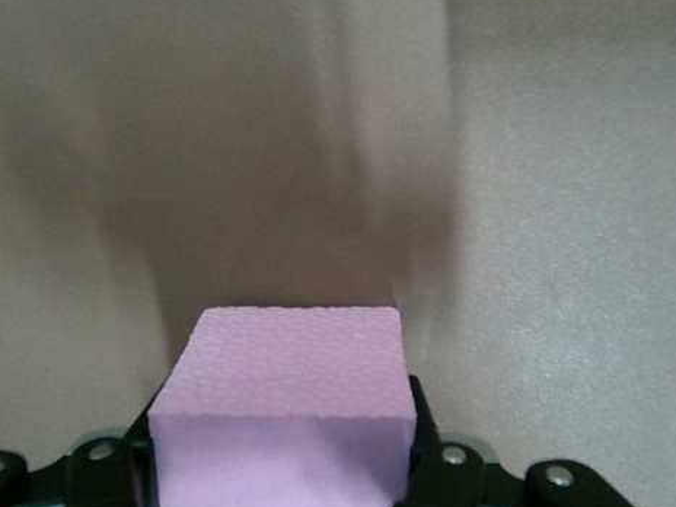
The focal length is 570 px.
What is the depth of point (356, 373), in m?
0.133
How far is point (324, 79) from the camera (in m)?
0.157
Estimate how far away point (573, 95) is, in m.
0.149
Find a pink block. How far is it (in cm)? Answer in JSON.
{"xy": [284, 411], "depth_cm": 11.9}
